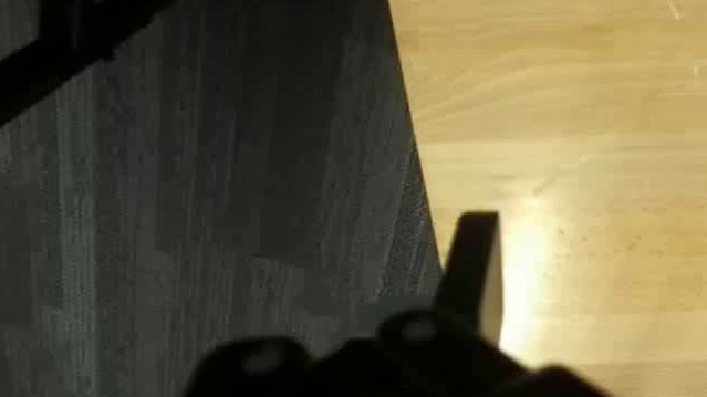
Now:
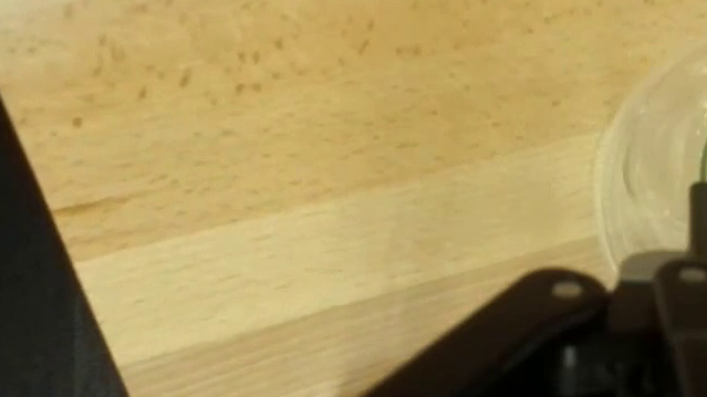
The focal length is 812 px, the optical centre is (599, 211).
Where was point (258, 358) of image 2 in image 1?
hidden
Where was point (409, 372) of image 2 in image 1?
on the gripper
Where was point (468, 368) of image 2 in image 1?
on the gripper
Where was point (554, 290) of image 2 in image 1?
on the gripper
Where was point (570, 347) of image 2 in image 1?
on the gripper
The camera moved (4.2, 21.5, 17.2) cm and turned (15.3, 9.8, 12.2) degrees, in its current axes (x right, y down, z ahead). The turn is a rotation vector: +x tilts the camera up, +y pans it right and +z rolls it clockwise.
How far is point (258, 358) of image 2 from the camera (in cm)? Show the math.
In image 1: hidden, so can't triangulate
Estimated depth ~ 31.5 cm
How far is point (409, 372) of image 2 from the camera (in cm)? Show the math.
In image 1: it moves with the camera, so can't triangulate
Estimated depth ~ 10.3 cm
